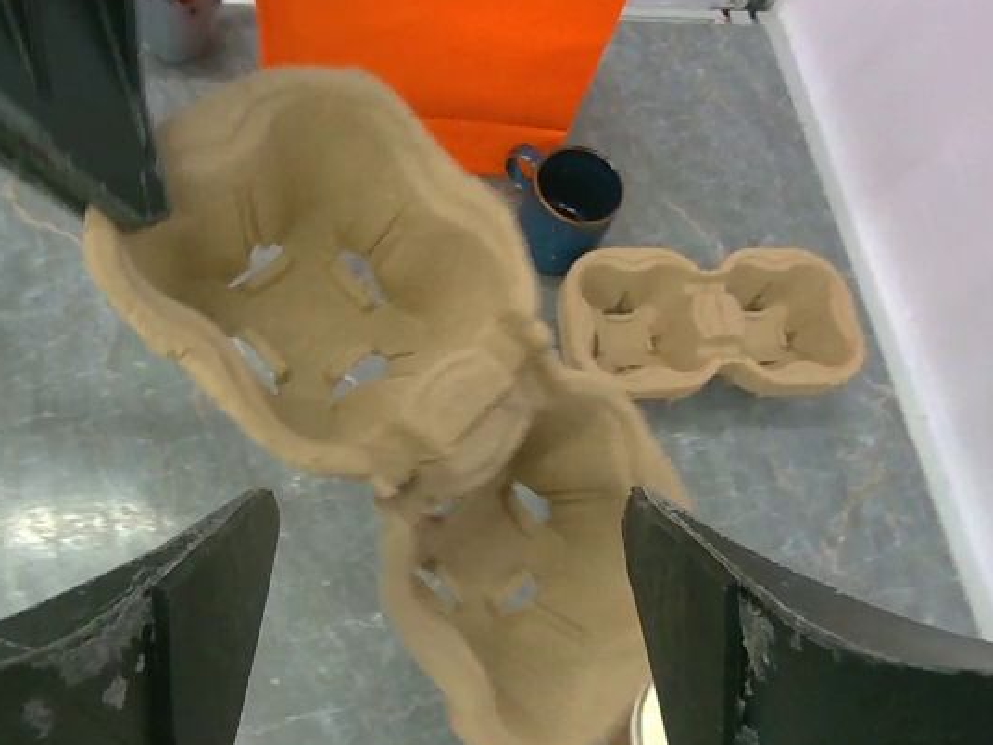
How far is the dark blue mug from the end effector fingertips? 0.418m.
